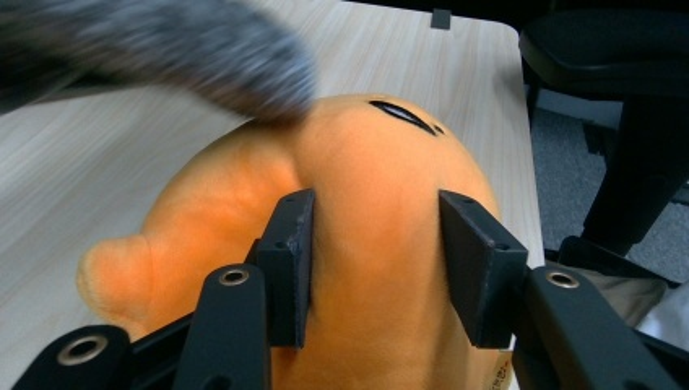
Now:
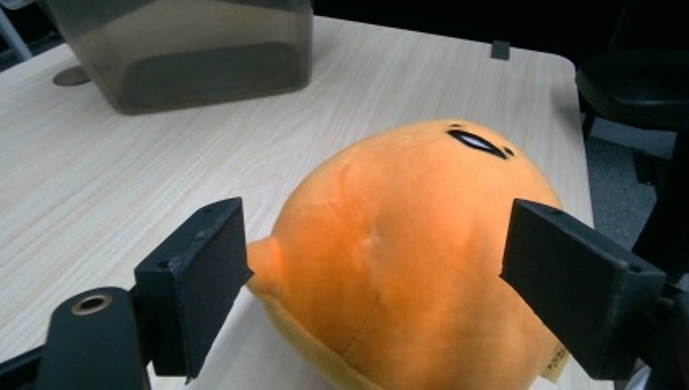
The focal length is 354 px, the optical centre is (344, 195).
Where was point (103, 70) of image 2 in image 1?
out of view
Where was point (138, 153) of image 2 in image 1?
[0, 155]
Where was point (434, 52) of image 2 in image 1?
[370, 23]
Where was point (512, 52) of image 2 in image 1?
[453, 21]
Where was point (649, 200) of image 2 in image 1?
[599, 170]
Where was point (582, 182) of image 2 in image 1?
[527, 160]
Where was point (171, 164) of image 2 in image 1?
[43, 168]
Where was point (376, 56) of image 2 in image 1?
[304, 29]
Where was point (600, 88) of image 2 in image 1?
[542, 53]
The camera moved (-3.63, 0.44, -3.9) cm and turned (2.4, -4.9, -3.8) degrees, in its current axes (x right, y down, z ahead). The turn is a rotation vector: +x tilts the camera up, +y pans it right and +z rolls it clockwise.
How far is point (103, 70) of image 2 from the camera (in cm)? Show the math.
Same point in image 1: out of view, so can't triangulate
Depth ≈ 30.0 cm
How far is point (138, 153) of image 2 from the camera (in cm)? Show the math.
Same point in image 1: (0, 155)
Lens distortion: small
With the camera's turn undone = (0, 155) rotated by (-2.4, 4.9, 3.8) degrees = (58, 152)
Disparity in x = 58 - 138 = -80 px
Pixels from centre = 58 - 344 = -286 px
Depth = (focal length × move right - pixels from centre × move ahead) / disparity = (354 × (-3.63) - (-286) × (-3.9)) / (-80) = (-1285.02 - 1115.4) / (-80) = -2400.42 / (-80) = 30.0 cm
